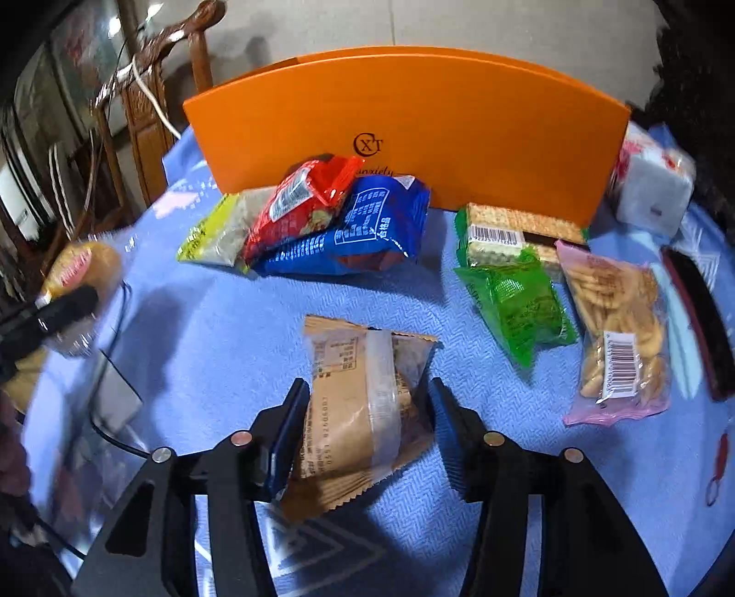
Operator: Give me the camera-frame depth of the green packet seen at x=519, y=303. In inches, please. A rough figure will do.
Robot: Approximately 4 inches.
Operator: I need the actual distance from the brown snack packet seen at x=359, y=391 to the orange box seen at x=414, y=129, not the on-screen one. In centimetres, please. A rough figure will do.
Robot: Approximately 15 centimetres.
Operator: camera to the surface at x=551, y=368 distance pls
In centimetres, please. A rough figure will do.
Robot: Approximately 12 centimetres.
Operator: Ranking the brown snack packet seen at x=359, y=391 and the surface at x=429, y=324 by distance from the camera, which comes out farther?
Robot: The surface at x=429, y=324.
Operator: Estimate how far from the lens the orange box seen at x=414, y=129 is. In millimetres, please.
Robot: Approximately 149 millimetres.
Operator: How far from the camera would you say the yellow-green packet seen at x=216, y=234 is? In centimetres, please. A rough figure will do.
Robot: Approximately 18 centimetres.
